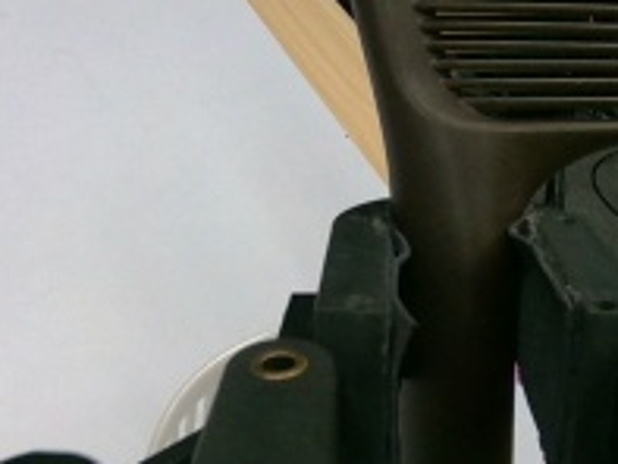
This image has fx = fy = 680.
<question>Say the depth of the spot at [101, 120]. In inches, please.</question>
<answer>I'd say 15 inches.</answer>
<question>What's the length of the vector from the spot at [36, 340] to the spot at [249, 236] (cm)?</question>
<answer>Around 11 centimetres, point to point.</answer>
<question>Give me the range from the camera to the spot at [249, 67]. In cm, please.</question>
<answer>43 centimetres, roughly.</answer>
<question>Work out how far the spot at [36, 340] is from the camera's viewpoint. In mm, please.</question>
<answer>Approximately 281 millimetres.</answer>
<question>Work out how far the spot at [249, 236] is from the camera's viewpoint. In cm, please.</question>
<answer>Around 34 centimetres.</answer>
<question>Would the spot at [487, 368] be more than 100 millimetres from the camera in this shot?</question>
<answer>No.</answer>
